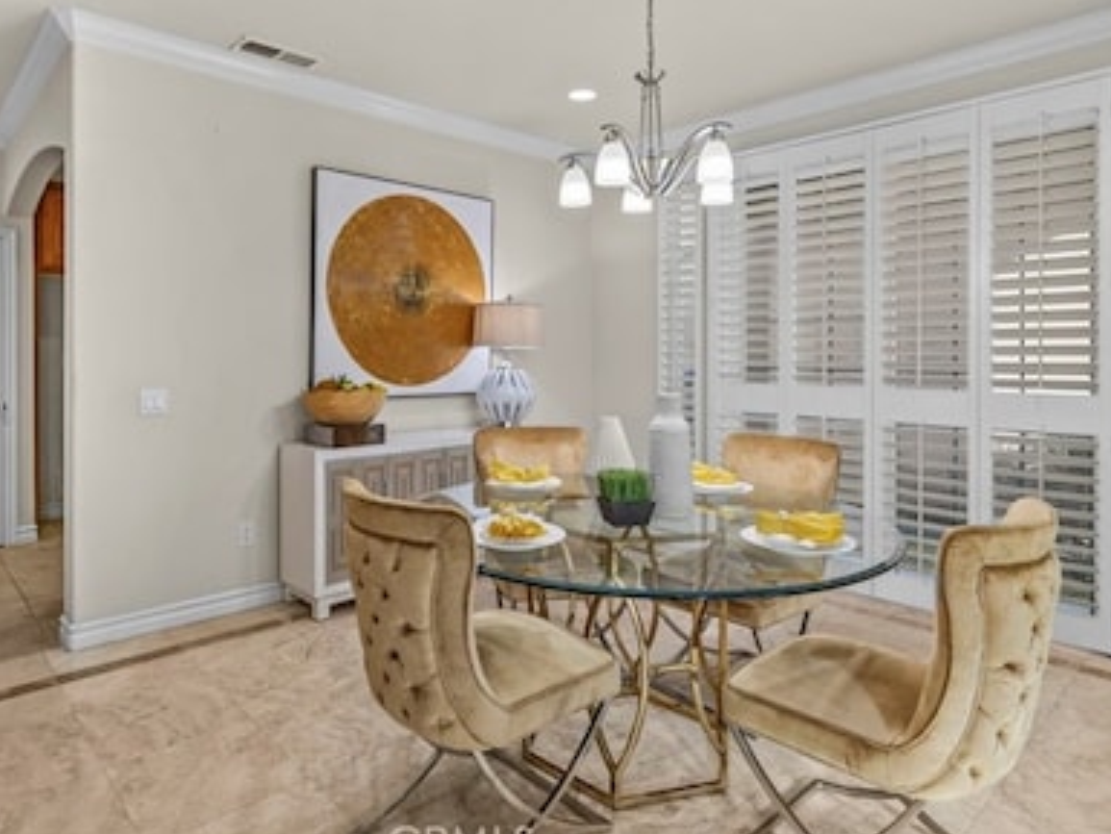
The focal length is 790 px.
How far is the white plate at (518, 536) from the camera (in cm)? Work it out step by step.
Edge pixels: (474, 532), (566, 532)
Physical size ≈ 23.9 cm
Apparent size = 566 − 474 = 92 px
Distance = focal length × physical size / apparent size = 790 × 23.9 / 92 = 205.2 cm
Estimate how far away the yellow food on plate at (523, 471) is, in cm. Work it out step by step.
Edge pixels: (487, 468), (551, 478)
Physical size ≈ 22.0 cm
Apparent size = √((551 − 487)² + (478 − 468)²) = 65 px
Distance = focal length × physical size / apparent size = 790 × 22.0 / 65 = 267.4 cm
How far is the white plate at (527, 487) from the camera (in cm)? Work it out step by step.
Edge pixels: (485, 490), (562, 486)
Physical size ≈ 25.7 cm
Apparent size = √((562 − 485)² + (490 − 486)²) = 77 px
Distance = focal length × physical size / apparent size = 790 × 25.7 / 77 = 263.7 cm
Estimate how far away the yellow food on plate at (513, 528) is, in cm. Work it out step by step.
Edge pixels: (487, 525), (546, 529)
Physical size ≈ 15.5 cm
Apparent size = √((546 − 487)² + (529 − 525)²) = 59 px
Distance = focal length × physical size / apparent size = 790 × 15.5 / 59 = 207.5 cm
